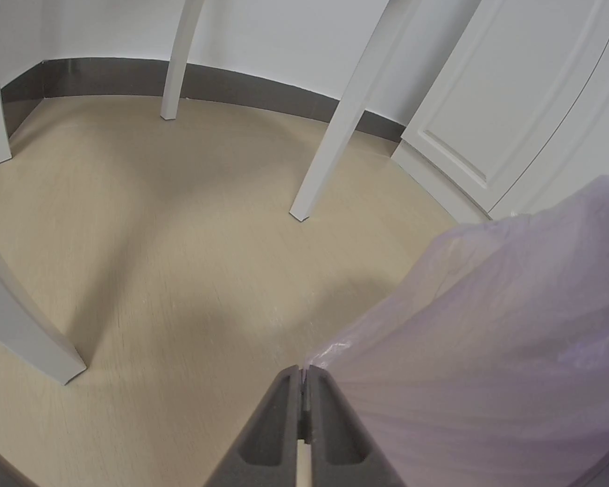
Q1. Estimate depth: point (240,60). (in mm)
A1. 546

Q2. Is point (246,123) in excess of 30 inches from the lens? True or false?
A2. false

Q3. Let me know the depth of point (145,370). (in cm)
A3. 16

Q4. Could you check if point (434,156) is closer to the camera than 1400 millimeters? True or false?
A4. true

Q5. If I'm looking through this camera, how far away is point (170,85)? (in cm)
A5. 38

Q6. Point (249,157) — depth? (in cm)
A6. 44

